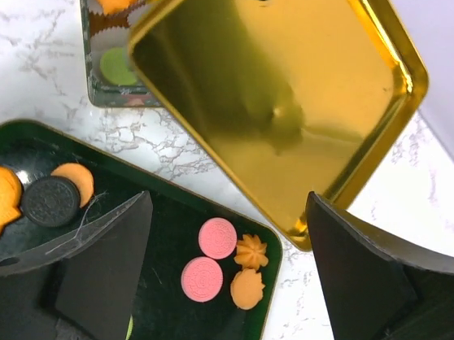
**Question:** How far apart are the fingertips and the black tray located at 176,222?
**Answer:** 20.6cm

